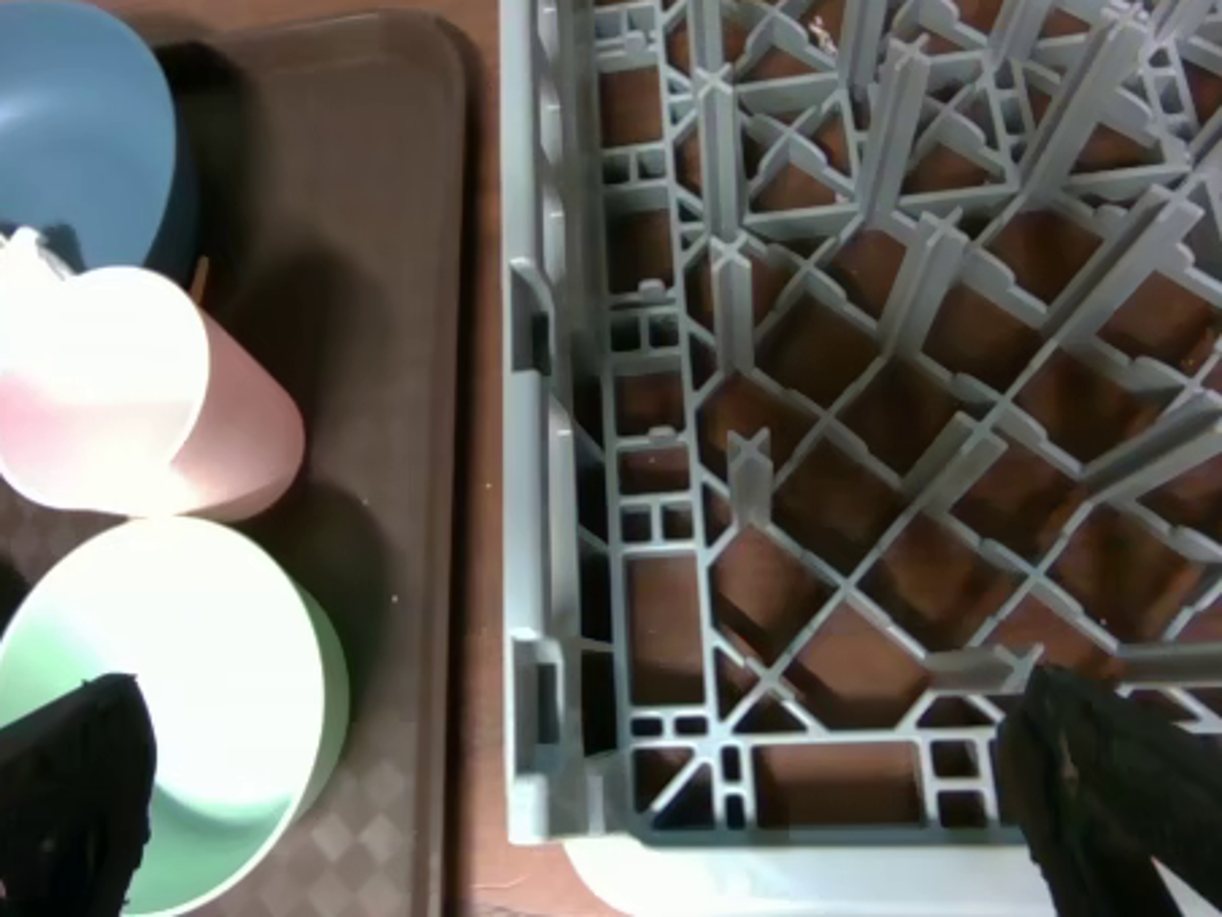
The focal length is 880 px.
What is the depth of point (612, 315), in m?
0.310
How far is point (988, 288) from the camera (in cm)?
29.0
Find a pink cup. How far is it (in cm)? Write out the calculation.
Pixel: (144, 426)
Edges: (138, 516), (151, 275)
Size in the image = sqrt((151 - 138)^2 + (516 - 275)^2) = 241 px
Actual size ≈ 7.4 cm
Depth = focal length * actual size / size in the image = 880 * 7.4 / 241 = 27.0 cm
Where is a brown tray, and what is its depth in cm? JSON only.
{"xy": [317, 104], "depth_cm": 38.3}
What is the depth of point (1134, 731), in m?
0.077
